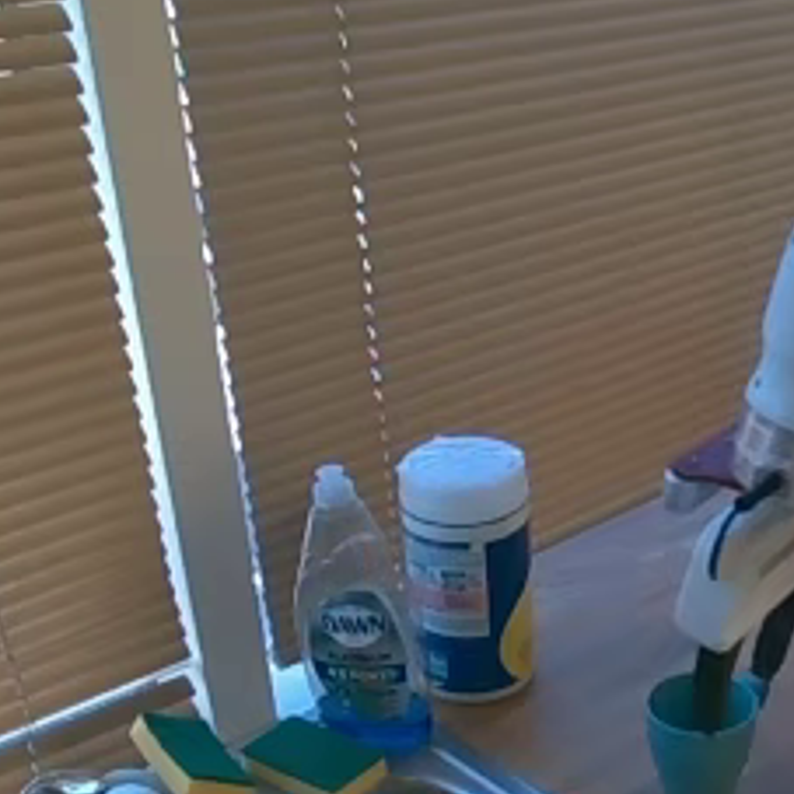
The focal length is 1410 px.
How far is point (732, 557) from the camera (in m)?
0.807
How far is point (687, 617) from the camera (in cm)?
83.3
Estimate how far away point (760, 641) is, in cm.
98.6
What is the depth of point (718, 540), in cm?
79.6
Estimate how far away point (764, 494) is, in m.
0.819
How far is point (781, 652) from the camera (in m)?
0.980
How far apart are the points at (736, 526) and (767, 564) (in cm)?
5.2
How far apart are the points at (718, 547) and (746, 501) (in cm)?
3.1
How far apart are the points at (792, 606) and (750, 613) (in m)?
0.115
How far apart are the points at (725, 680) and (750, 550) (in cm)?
12.0
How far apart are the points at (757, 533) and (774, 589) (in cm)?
7.2
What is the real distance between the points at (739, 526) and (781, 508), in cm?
4.1
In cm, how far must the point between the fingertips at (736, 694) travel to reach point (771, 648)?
4.4
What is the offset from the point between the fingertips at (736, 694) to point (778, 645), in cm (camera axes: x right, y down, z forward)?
3.1, -3.3, 1.3
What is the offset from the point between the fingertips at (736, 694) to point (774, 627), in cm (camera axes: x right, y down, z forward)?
2.8, -4.5, 0.9
